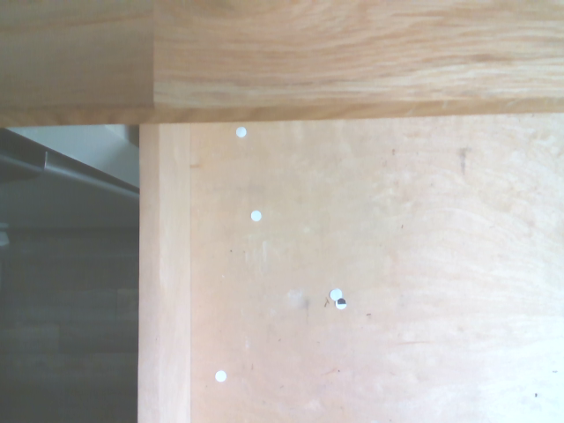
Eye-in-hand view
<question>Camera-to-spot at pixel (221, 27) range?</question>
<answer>It's roughly 212 millimeters from the lens.</answer>
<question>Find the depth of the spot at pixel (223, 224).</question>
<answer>The camera is 400 millimeters from the spot at pixel (223, 224).</answer>
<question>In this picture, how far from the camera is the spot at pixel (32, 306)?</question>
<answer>Roughly 1085 millimeters.</answer>
